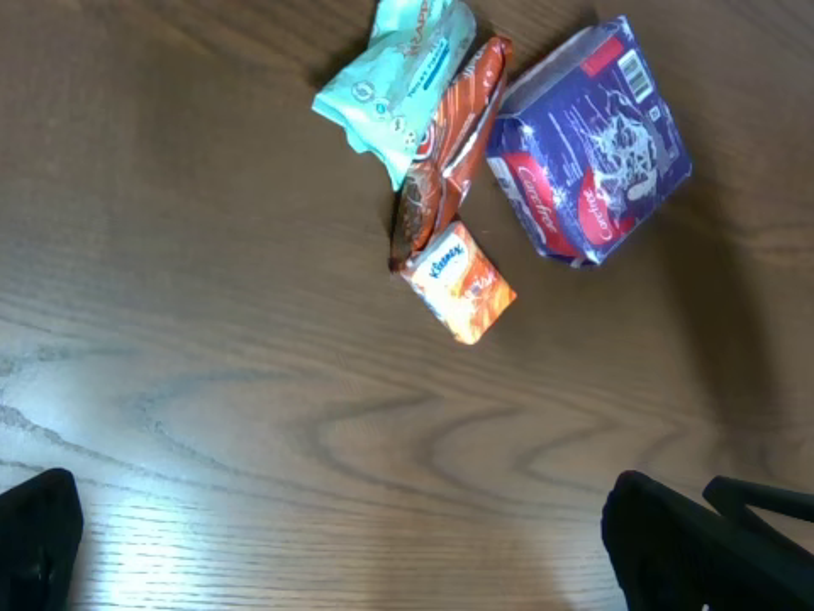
end effector lateral offset to the green packet at (382, 94): right: 26 millimeters
shift to point the jaws at the purple packet at (585, 153): right: 164 millimeters, up: 3 millimeters
measured fingertip distance to the orange box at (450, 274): 291 millimeters
Vertical end effector aim correction toward the green packet at (382, 94) (wrist cam): up
